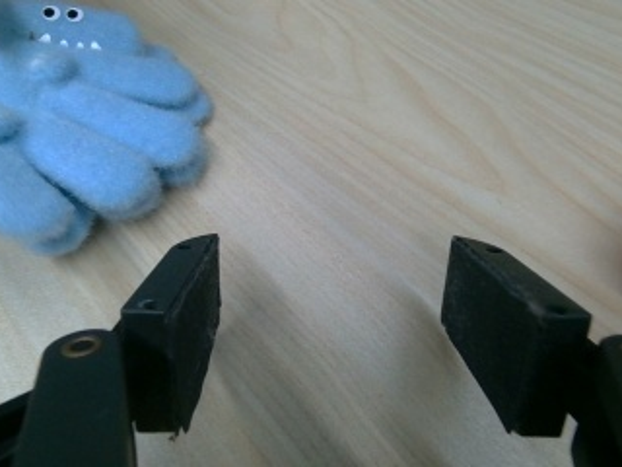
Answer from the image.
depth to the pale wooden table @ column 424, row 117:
15.0 centimetres
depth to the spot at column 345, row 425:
10.0 centimetres
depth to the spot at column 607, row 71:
16.6 centimetres
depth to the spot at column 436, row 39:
17.1 centimetres
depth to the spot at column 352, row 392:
10.3 centimetres
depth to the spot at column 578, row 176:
14.0 centimetres
